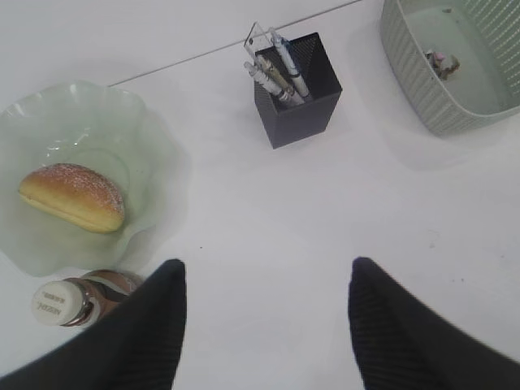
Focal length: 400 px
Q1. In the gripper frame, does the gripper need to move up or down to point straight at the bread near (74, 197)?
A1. To aim directly at the bread near (74, 197), the end effector must shift, in its own frame, down.

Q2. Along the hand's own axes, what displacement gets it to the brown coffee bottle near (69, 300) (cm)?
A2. Move the gripper 14.3 centimetres to the left, 11.4 centimetres down and 14.2 centimetres forward.

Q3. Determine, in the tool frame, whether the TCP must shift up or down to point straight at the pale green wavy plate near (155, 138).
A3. It's down in the gripper's frame.

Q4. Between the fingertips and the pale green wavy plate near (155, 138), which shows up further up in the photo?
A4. The pale green wavy plate near (155, 138) is further up in the photo.

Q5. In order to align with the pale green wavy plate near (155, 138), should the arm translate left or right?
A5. The pale green wavy plate near (155, 138)? left.

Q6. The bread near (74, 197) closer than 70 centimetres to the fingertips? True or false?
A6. true

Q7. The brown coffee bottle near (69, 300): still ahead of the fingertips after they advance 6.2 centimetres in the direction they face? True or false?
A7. true

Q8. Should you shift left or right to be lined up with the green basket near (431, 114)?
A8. Should be right.

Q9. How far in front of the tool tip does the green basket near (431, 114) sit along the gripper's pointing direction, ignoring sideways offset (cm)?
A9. Around 36.5 centimetres to go.

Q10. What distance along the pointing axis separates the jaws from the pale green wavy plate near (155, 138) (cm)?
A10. 34.7 centimetres more.

